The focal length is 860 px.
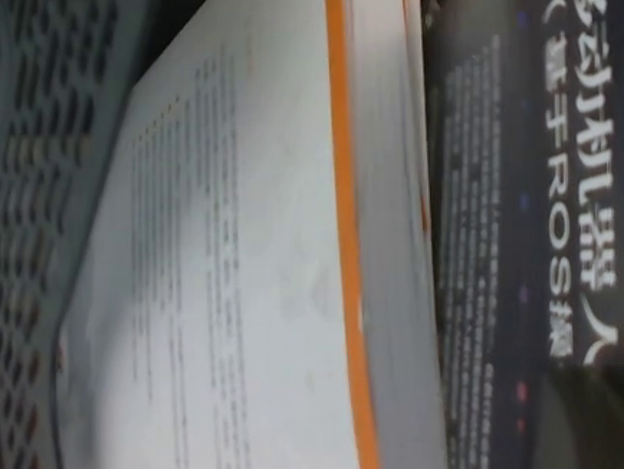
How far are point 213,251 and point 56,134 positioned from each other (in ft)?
0.238

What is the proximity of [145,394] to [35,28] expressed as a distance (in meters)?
0.142

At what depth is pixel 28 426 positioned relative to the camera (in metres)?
0.372

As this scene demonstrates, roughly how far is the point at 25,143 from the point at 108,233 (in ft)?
0.172

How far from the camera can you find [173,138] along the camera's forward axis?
0.326 meters

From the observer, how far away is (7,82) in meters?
0.356

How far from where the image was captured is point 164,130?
0.333 metres

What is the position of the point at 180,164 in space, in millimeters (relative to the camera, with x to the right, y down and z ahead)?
(-49, -26, 320)

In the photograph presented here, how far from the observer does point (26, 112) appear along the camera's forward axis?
0.337 metres

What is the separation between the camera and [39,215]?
334mm

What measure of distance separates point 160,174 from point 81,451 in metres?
0.125

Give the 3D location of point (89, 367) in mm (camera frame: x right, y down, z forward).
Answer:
(-93, 56, 367)

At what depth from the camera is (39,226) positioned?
1.100ft

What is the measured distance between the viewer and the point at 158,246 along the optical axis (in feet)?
1.079
